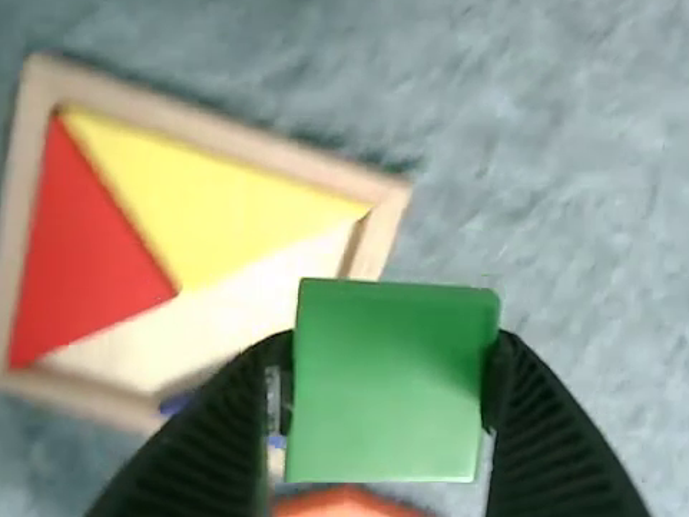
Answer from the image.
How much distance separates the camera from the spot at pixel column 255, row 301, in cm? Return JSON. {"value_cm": 23.2}
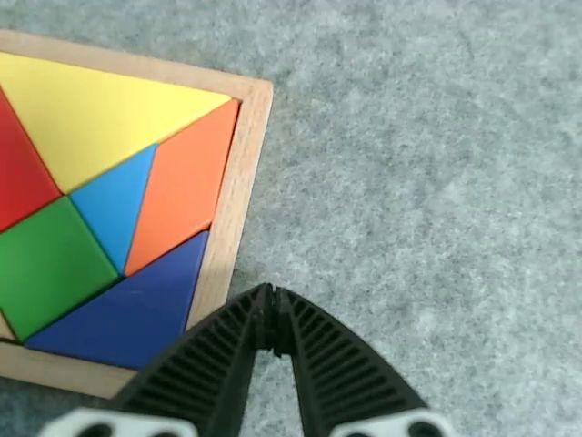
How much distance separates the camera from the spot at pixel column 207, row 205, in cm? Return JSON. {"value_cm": 14.5}
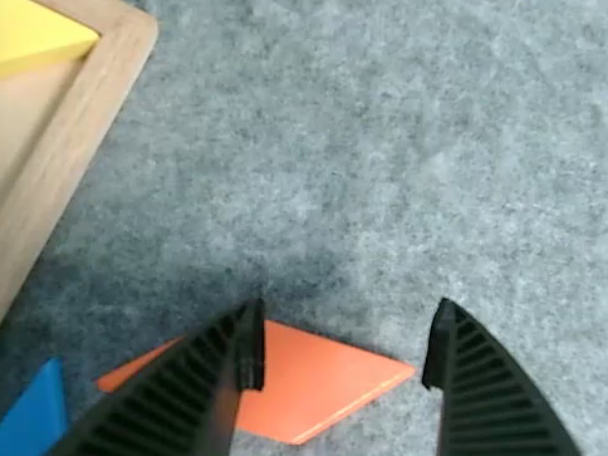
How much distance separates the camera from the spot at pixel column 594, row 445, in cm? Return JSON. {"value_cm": 15.9}
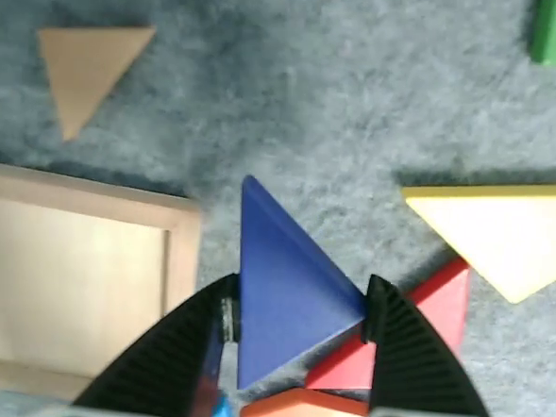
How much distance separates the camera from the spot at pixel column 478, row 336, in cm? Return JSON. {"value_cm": 19.0}
